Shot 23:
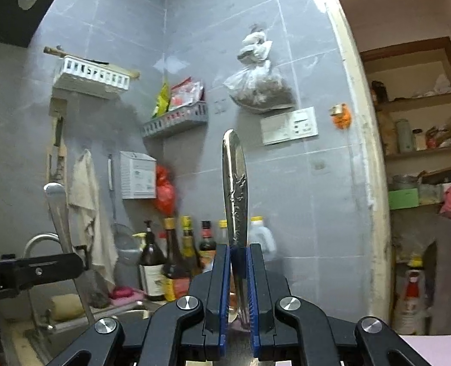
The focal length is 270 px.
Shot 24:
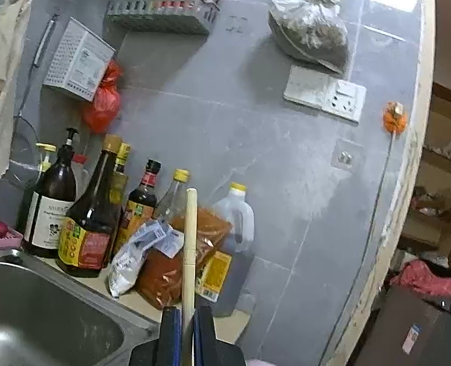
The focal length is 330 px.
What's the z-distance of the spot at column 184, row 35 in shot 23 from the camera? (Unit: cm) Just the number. 104
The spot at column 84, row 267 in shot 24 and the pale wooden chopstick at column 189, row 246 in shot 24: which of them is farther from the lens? spot at column 84, row 267 in shot 24
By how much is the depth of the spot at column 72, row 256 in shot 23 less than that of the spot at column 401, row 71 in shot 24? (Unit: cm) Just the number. 49
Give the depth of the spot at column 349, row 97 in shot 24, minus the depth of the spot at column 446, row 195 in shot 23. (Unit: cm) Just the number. -59
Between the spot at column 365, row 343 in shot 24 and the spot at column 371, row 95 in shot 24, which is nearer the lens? spot at column 371, row 95 in shot 24
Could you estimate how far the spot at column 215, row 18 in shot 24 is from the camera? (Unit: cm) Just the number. 76
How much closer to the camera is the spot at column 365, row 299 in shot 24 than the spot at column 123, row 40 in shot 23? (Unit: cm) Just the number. 31
